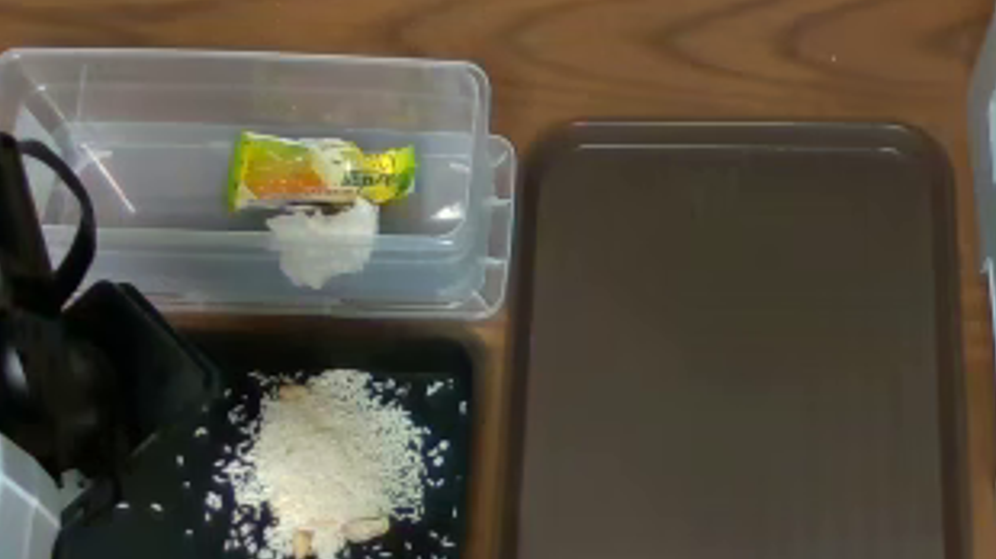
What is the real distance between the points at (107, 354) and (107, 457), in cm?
4.7
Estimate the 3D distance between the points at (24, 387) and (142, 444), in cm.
17.9
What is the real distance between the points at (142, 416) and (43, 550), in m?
0.176
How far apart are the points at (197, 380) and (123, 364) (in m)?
0.033
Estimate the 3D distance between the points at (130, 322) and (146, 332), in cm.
0.8
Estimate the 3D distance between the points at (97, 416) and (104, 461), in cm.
5.8
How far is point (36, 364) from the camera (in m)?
0.501
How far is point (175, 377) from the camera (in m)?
0.658
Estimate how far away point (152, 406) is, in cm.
65.7
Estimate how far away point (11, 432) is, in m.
0.479
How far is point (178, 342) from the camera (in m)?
0.678
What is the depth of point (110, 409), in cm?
62.0
